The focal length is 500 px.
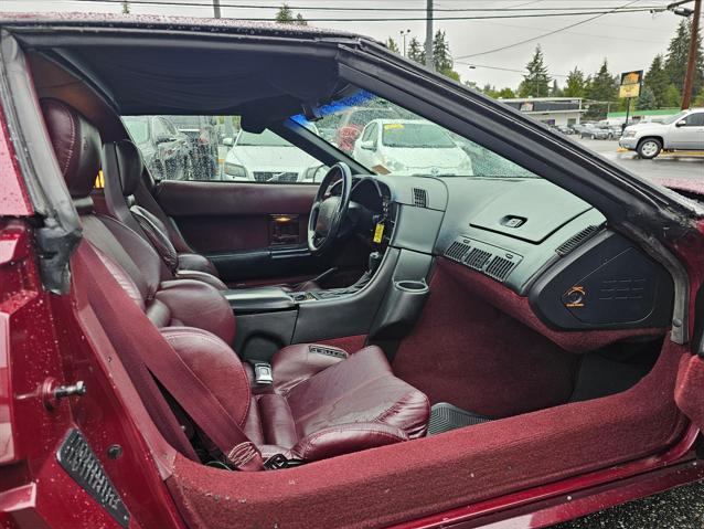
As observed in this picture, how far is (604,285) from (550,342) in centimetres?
52

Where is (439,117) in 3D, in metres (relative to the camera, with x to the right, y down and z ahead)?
(0.21, -0.35, 1.20)

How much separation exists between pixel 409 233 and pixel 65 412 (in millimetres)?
1744

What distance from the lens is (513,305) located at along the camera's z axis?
1.78m

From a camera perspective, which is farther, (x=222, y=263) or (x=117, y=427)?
(x=222, y=263)

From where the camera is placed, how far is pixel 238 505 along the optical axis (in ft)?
3.44

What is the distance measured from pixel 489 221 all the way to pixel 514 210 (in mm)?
118

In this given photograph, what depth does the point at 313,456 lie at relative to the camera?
1243 millimetres

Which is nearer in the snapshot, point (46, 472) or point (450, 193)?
point (46, 472)

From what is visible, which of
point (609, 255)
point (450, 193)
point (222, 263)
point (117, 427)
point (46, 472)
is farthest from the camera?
point (222, 263)

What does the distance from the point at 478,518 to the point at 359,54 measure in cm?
111

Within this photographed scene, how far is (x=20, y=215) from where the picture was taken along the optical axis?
2.65ft

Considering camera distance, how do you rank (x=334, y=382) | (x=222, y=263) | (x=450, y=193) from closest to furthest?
(x=334, y=382)
(x=450, y=193)
(x=222, y=263)

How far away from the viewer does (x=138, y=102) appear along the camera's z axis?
7.13 ft

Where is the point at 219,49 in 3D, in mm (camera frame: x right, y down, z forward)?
(-281, -455, 1064)

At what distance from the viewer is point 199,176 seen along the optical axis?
3.63 metres

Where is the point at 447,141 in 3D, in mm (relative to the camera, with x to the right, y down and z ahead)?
(609, -781, 3212)

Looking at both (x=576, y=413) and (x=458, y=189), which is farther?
(x=458, y=189)

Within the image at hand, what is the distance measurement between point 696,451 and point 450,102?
1165 mm

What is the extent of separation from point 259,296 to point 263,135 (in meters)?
1.43

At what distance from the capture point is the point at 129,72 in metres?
1.51

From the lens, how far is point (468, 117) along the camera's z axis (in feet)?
3.90

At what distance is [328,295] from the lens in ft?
7.61
